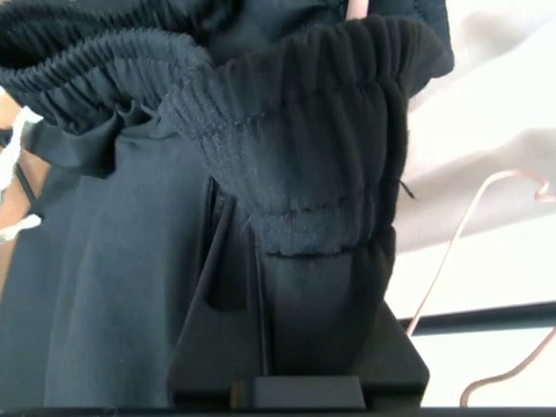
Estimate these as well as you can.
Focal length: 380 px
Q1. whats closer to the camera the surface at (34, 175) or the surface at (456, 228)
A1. The surface at (456, 228).

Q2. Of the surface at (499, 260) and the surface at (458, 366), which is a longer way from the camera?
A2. The surface at (458, 366).

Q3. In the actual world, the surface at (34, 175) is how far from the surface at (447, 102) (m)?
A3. 1.119 metres.

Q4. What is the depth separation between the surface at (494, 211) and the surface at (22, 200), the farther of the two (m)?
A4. 0.484 metres.

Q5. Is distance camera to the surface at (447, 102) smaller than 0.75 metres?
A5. Yes.

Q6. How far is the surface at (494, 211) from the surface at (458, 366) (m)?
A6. 0.313 metres.

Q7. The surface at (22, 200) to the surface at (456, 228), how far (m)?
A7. 1.119 metres.

